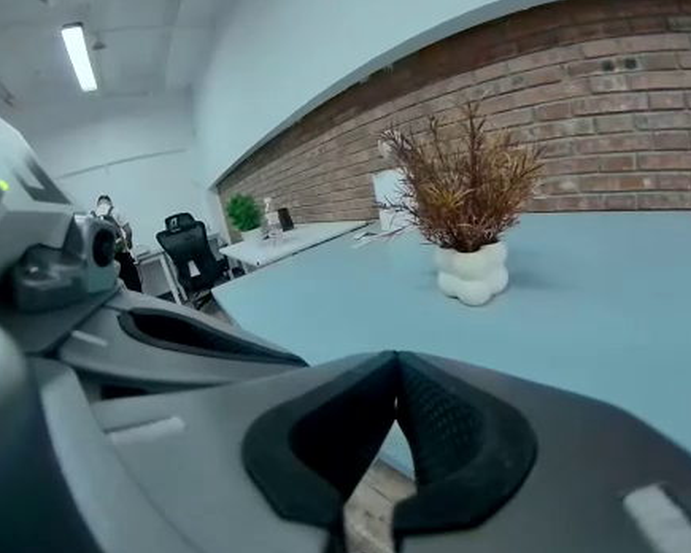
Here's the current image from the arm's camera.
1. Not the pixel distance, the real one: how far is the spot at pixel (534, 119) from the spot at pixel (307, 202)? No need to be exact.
139 centimetres.
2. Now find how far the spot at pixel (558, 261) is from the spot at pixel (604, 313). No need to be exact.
16 centimetres.
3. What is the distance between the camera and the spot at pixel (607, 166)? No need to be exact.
37 centimetres.
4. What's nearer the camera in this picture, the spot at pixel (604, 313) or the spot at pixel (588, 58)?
The spot at pixel (604, 313).
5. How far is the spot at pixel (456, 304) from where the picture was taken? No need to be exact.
32 centimetres.
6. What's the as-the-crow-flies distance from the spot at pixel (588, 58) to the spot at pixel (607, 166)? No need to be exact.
32 centimetres.
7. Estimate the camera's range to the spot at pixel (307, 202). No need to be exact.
160 centimetres.
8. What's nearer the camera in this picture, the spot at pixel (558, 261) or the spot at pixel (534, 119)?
The spot at pixel (558, 261).
